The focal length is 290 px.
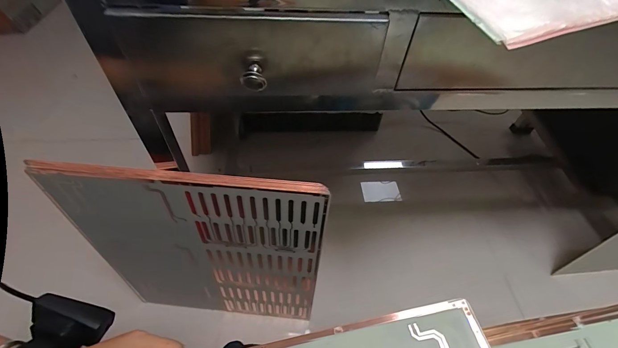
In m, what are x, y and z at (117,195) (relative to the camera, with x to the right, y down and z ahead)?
(-0.287, 0.032, 0.438)

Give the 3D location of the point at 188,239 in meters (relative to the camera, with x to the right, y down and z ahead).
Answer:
(-0.212, 0.116, 0.517)

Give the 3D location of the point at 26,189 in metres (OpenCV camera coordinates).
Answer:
(-0.419, 0.023, 0.434)

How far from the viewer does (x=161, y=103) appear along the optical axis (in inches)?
13.10

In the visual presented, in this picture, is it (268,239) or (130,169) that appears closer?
(130,169)

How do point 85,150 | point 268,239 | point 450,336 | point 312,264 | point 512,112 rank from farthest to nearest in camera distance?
point 512,112
point 312,264
point 268,239
point 85,150
point 450,336

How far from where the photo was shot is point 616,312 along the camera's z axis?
0.314 m

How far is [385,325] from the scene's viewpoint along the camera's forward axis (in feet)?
0.899

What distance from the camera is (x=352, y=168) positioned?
3.061 feet

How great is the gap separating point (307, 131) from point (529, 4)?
38.75 inches

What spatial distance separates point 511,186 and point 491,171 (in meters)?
0.121

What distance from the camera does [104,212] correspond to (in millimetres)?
473

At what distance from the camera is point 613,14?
215 millimetres

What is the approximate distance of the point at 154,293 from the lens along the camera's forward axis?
0.689 metres

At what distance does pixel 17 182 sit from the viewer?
423 mm

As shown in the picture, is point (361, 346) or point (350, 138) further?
point (350, 138)

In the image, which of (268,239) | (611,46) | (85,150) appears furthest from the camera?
(268,239)

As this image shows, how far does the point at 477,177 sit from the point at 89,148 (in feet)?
3.434

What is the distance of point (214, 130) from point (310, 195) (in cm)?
82.2

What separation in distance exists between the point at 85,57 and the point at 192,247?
0.356m

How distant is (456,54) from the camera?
31.0cm

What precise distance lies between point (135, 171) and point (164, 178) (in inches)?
1.66

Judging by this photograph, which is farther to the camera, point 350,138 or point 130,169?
point 350,138
